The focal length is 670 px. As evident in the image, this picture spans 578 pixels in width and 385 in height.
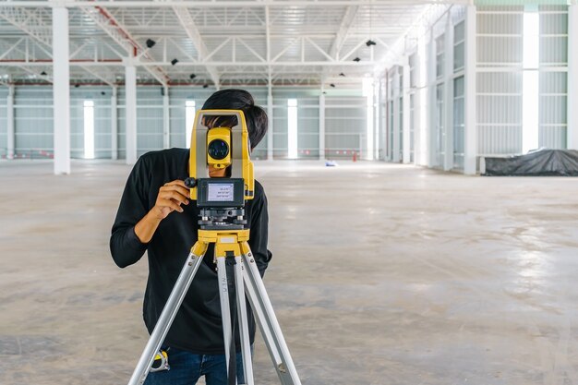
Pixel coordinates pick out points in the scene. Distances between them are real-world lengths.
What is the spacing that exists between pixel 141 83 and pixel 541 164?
40696 millimetres

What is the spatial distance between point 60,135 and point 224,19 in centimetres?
1282

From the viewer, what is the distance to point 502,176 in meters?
31.2

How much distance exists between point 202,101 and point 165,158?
6193cm

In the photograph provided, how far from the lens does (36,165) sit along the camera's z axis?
45.3 m

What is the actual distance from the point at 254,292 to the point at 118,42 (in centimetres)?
4038

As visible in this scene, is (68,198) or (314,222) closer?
(314,222)

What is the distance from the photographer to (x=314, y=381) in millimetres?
4324

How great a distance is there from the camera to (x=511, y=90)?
3259cm

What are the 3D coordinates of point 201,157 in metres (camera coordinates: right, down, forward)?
(-0.28, -0.11, 2.18)

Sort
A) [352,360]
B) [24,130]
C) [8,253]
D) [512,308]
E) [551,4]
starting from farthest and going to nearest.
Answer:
1. [24,130]
2. [551,4]
3. [8,253]
4. [512,308]
5. [352,360]

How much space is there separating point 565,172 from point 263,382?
97.9 ft

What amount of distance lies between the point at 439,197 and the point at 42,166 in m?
31.4

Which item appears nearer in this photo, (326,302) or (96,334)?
(96,334)

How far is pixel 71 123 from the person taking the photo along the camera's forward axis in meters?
62.8

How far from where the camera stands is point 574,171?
31.1 metres

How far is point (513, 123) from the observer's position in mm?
32656

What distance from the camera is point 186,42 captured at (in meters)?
45.8

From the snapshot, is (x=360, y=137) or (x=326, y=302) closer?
(x=326, y=302)

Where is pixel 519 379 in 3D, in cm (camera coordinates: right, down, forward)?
(150, 122, 436)

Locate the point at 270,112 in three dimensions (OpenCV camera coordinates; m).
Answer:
(-1.74, -7.40, 61.91)

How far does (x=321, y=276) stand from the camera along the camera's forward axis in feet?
26.1

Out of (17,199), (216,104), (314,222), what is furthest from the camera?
(17,199)
